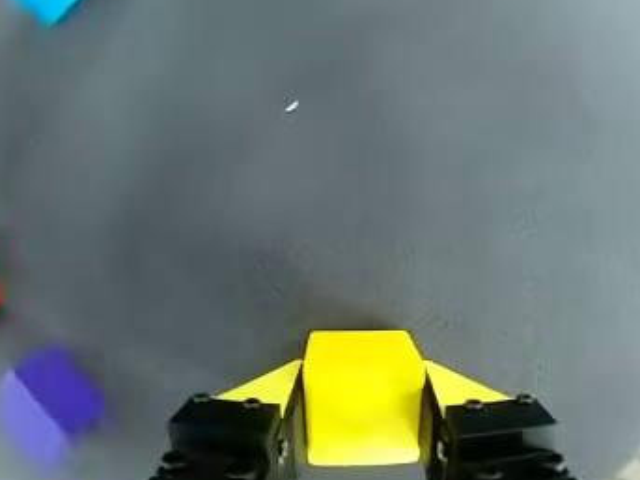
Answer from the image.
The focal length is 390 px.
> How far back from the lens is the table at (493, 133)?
Depth: 11.4 cm.
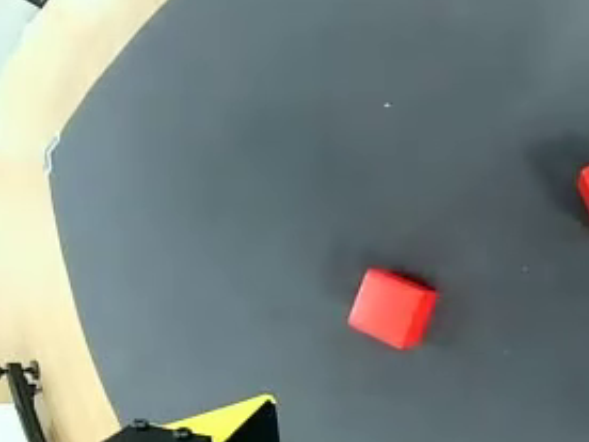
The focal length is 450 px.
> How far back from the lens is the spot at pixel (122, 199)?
Depth: 37.3 cm.
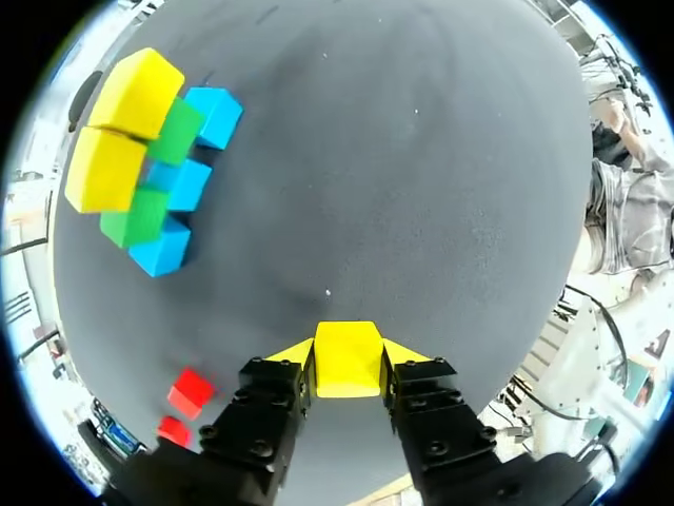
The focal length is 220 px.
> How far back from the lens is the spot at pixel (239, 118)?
Depth: 11.1 cm.
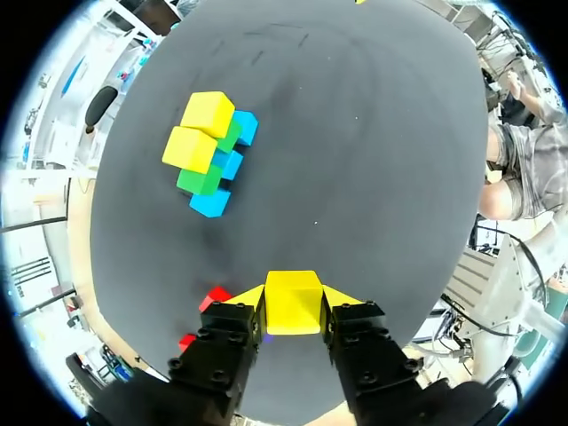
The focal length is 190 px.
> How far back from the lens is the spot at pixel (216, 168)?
Depth: 16.0 cm.
